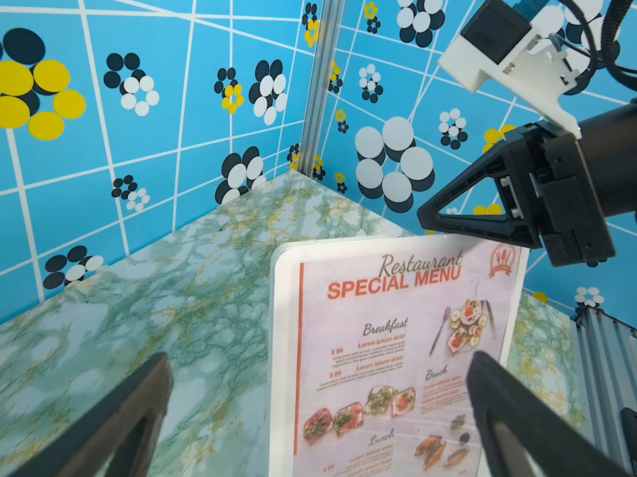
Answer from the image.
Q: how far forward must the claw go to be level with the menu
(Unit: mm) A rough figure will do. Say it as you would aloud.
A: one hundred five millimetres
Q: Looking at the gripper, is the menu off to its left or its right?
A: right
